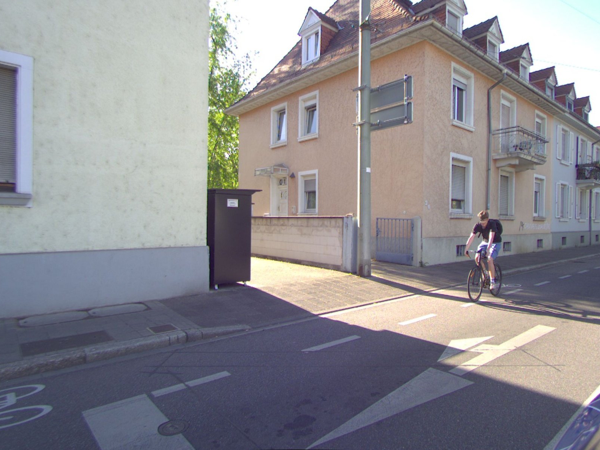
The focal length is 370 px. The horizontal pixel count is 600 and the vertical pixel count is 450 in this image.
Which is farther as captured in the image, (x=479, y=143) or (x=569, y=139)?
(x=569, y=139)

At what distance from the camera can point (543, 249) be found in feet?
62.3

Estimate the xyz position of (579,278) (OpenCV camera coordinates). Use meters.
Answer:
(7.81, 1.43, 10.41)

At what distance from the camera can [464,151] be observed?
45.0 feet

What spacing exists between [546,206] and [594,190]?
31.1 ft

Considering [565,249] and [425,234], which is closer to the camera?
[425,234]

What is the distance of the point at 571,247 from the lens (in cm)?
2080

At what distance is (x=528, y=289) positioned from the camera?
8718mm

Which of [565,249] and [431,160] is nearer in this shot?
[431,160]

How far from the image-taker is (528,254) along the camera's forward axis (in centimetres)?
1624

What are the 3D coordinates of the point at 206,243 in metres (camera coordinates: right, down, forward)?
(-1.81, 0.35, 7.23)

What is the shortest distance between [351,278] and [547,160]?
1639 centimetres

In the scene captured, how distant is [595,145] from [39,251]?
31.7 meters

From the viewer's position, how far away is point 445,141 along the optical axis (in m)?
12.9

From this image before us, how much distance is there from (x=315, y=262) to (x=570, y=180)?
1949cm

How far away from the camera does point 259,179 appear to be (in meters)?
19.5

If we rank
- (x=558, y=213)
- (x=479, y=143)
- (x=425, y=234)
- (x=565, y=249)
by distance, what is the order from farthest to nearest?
1. (x=558, y=213)
2. (x=565, y=249)
3. (x=479, y=143)
4. (x=425, y=234)

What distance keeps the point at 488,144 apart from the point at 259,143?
10.7 metres

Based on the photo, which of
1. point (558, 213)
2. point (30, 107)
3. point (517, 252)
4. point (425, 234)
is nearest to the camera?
point (30, 107)

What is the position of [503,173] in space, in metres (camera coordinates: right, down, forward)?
(8.81, -2.16, 16.12)

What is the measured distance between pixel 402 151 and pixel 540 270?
5774mm

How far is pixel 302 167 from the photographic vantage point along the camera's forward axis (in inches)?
658

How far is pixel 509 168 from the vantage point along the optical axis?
16.8m
